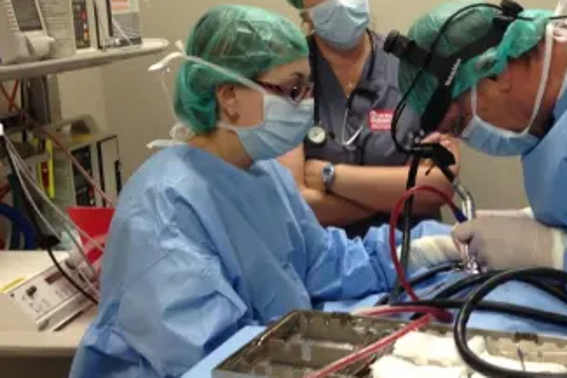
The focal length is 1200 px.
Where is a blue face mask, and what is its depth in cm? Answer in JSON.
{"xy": [506, 136], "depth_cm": 177.3}
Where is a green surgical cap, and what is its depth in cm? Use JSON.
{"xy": [464, 37], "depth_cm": 171.2}
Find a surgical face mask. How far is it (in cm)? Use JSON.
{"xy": [260, 135], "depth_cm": 181.3}
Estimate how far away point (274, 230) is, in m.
1.835
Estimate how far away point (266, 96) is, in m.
1.811
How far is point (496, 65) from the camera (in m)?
1.700
